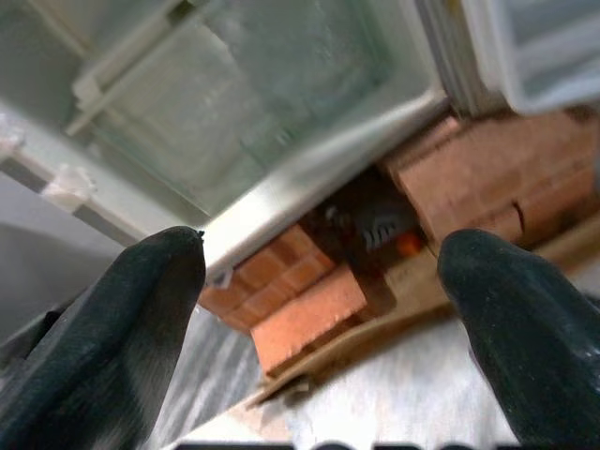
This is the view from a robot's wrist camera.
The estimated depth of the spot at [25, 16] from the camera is 547 millimetres.
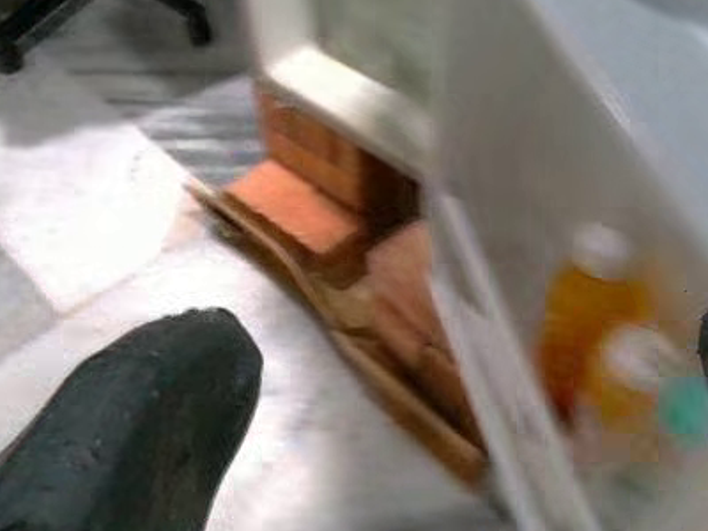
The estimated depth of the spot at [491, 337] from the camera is 582 millimetres.
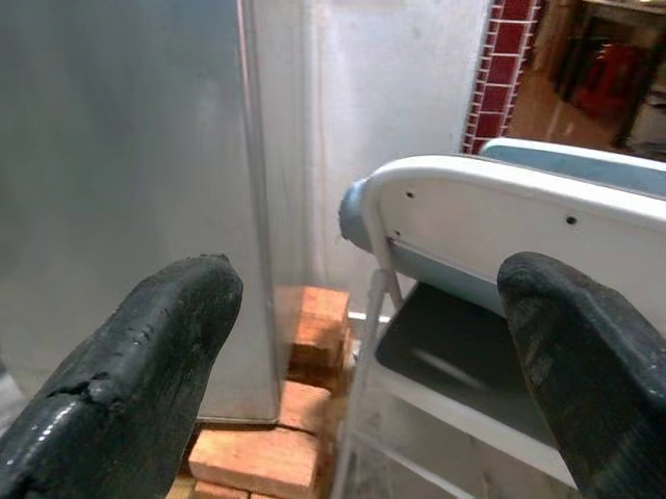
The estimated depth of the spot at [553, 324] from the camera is 79 millimetres.
